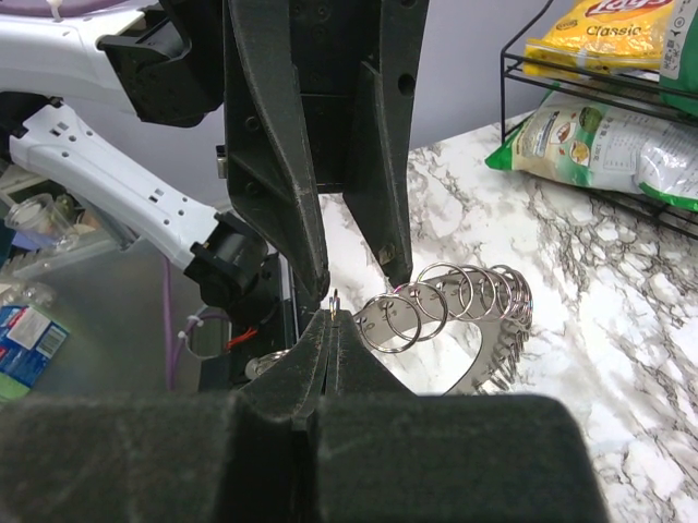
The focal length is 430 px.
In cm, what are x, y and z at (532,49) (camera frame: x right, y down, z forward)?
(20.7, -24.5, 48.4)

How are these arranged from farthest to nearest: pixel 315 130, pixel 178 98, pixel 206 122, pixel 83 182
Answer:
pixel 206 122 > pixel 83 182 > pixel 178 98 > pixel 315 130

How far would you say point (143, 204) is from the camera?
0.427m

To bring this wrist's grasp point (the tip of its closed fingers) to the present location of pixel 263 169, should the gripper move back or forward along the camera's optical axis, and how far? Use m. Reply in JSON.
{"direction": "forward", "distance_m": 0.028}

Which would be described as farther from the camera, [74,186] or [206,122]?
[206,122]

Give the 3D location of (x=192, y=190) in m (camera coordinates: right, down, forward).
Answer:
(-0.281, -0.130, 0.754)

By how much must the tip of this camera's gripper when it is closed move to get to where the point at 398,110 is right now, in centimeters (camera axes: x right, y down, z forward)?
(2.4, -8.0, 1.9)

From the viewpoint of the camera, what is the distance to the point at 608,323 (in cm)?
43.3

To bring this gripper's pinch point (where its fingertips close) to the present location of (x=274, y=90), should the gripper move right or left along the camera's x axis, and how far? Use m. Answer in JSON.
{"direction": "left", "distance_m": 0.021}

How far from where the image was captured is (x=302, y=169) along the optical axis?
153 millimetres

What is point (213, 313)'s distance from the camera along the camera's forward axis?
0.594 metres

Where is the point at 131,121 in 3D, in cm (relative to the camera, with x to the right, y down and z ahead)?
(-33.8, -21.8, 65.0)

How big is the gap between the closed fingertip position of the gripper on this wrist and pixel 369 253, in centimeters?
44.6

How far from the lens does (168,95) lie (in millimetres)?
272

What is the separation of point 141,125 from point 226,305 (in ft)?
1.173

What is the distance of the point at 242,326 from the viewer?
0.545 m

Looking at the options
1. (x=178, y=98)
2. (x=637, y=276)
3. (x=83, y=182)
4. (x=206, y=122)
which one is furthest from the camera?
(x=206, y=122)

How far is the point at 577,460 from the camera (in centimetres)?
3.0

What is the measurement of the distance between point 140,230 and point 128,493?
1.519 feet

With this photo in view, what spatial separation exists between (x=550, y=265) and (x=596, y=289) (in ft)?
0.183

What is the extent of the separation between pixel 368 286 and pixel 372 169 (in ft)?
1.261

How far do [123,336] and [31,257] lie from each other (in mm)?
386

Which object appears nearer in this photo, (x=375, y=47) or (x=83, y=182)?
(x=375, y=47)

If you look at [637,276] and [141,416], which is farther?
[637,276]

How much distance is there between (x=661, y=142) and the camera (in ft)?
1.429

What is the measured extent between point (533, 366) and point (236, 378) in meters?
0.331

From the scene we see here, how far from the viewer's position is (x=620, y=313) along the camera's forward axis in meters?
0.437
